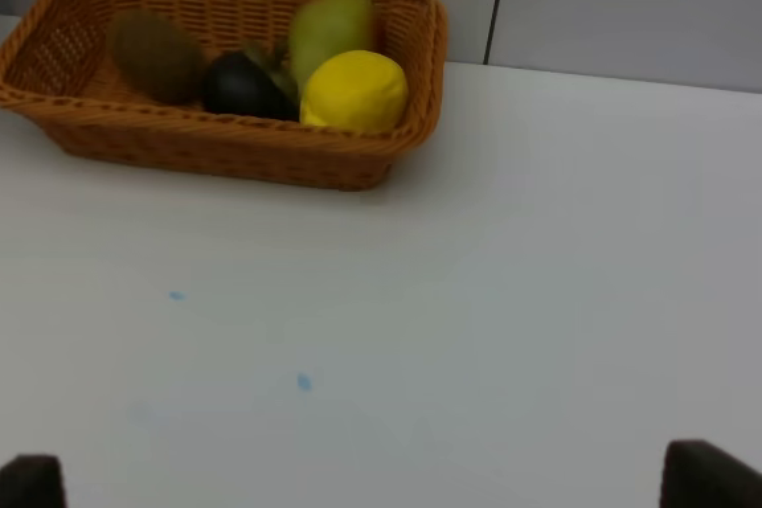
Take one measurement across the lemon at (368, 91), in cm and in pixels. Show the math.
Physical size ≈ 6.9 cm
Edge pixels: (307, 83), (408, 97)
Size in pixels = √((408 − 307)² + (97 − 83)²) = 102 px
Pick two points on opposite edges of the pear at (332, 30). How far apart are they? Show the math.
Physical size ≈ 6.9 cm
Edge pixels: (291, 55), (373, 6)
Size in pixels = √((373 − 291)² + (55 − 6)²) = 96 px
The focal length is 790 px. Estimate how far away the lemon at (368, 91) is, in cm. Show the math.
Depth = focal length × physical size / size in pixels = 790 × 6.9 / 102 = 53.4 cm
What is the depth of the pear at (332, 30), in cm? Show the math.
Depth = focal length × physical size / size in pixels = 790 × 6.9 / 96 = 56.8 cm
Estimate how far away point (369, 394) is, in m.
0.440
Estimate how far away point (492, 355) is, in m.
0.462
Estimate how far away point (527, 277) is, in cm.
50.5
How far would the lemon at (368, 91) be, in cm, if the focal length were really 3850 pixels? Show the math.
Depth = focal length × physical size / size in pixels = 3850 × 6.9 / 102 = 260.4 cm
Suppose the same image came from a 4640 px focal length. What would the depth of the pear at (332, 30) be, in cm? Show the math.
Depth = focal length × physical size / size in pixels = 4640 × 6.9 / 96 = 333.5 cm
